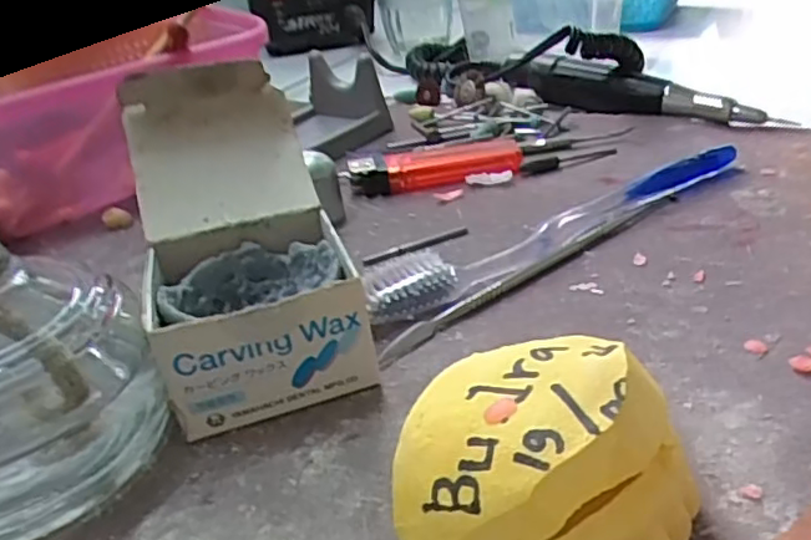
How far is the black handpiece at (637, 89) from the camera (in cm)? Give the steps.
Opposite edges: (506, 76), (797, 124)
Physical size across the view ≈ 15.9 cm
Size in pixels = √((797 - 506)² + (124 - 76)²) = 295 px
Focal length ≈ 740 px
Distance from the camera = focal length × physical size / size in pixels = 740 × 15.9 / 295 = 39.9 cm
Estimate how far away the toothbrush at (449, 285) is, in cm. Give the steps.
Opposite edges: (365, 294), (729, 167)
Physical size across the view ≈ 14.6 cm
Size in pixels = √((729 - 365)² + (294 - 167)²) = 386 px
Distance from the camera = focal length × physical size / size in pixels = 740 × 14.6 / 386 = 28.0 cm
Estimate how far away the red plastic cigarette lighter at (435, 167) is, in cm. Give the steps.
Opposite edges: (349, 179), (524, 156)
Physical size across the view ≈ 8.1 cm
Size in pixels = √((524 - 349)² + (179 - 156)²) = 177 px
Distance from the camera = focal length × physical size / size in pixels = 740 × 8.1 / 177 = 33.9 cm
